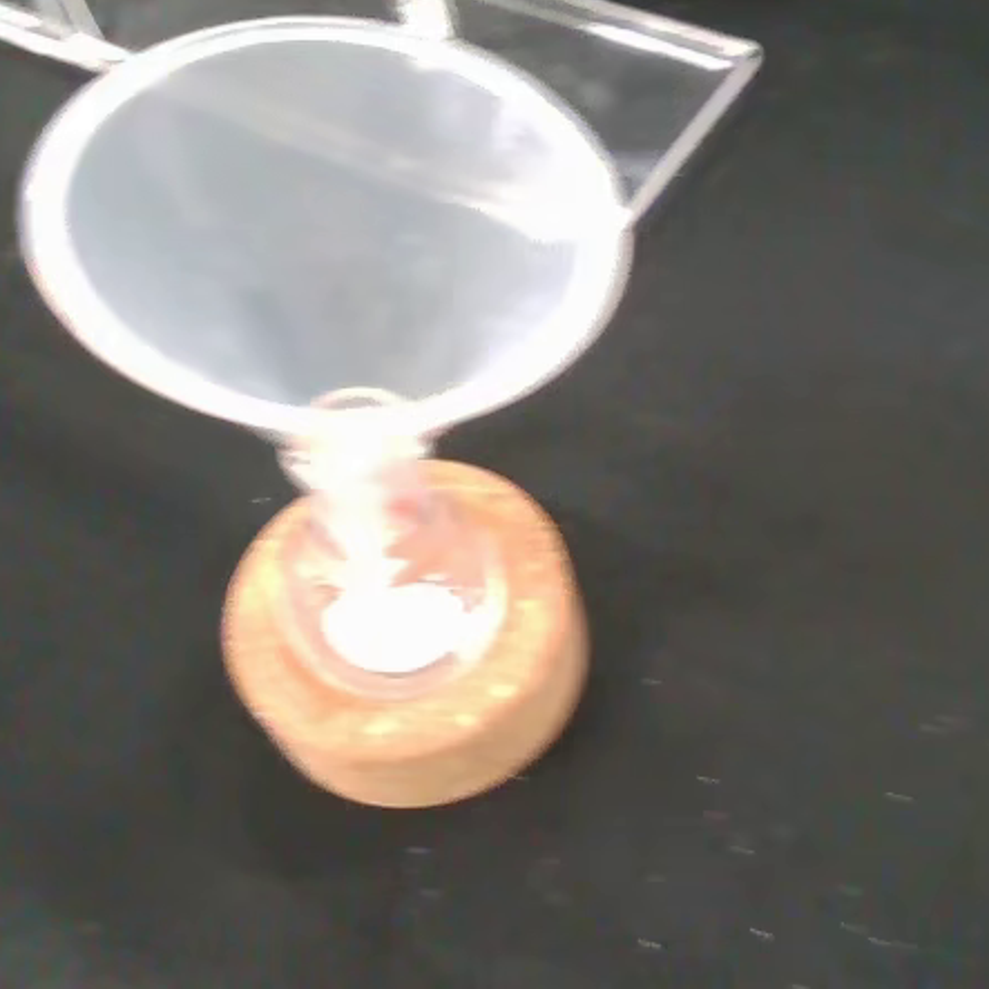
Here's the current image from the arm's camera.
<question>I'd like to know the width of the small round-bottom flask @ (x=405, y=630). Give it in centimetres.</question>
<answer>roughly 8.3 centimetres</answer>
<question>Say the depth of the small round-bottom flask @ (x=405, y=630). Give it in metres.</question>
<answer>roughly 0.294 metres</answer>
